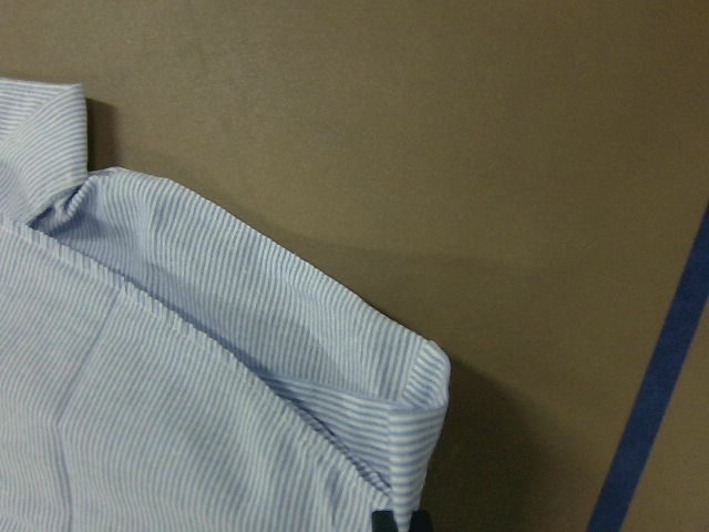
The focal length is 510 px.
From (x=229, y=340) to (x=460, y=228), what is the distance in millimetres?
103

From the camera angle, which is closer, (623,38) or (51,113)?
(623,38)

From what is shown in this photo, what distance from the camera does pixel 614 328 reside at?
0.589 feet

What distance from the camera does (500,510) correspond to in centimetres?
18.7

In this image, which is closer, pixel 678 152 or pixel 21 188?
pixel 678 152

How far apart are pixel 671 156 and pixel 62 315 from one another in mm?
246

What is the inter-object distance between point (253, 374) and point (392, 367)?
0.180 feet

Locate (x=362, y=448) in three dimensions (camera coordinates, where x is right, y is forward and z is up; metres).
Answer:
(0.002, 0.185, -0.066)

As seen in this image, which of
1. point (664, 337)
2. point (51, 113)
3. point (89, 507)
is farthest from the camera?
point (51, 113)

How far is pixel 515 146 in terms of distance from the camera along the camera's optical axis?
0.191 meters

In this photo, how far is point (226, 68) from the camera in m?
0.225

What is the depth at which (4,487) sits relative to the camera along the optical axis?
21.5cm

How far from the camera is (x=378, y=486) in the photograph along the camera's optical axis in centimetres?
18.0

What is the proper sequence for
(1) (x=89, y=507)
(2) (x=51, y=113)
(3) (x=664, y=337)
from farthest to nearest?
(2) (x=51, y=113) → (1) (x=89, y=507) → (3) (x=664, y=337)

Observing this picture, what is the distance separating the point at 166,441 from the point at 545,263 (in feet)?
0.514

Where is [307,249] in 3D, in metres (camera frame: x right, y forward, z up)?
(-0.020, 0.211, 0.006)

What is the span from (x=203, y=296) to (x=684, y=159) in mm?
188

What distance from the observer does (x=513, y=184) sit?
19.0 centimetres

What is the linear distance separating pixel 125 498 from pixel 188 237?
0.344ft

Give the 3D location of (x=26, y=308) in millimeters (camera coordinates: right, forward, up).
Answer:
(-144, 223, -19)

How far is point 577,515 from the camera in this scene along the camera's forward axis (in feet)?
0.591

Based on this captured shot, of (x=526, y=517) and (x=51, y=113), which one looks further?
(x=51, y=113)

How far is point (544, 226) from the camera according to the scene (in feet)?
0.614
